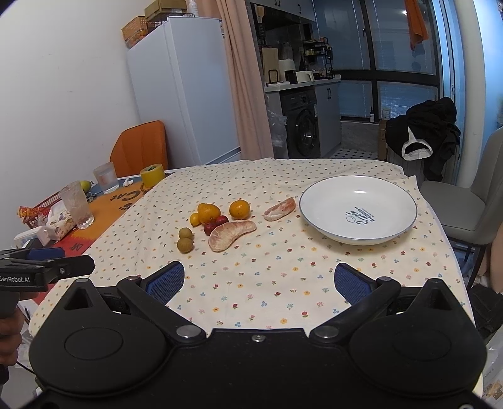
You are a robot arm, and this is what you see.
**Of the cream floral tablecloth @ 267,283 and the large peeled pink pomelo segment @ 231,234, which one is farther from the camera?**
large peeled pink pomelo segment

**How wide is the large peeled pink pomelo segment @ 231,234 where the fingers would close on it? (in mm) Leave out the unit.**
37

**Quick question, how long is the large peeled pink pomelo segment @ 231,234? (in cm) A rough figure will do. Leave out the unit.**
9

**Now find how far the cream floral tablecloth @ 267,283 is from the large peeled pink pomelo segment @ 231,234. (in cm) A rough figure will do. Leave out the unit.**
12

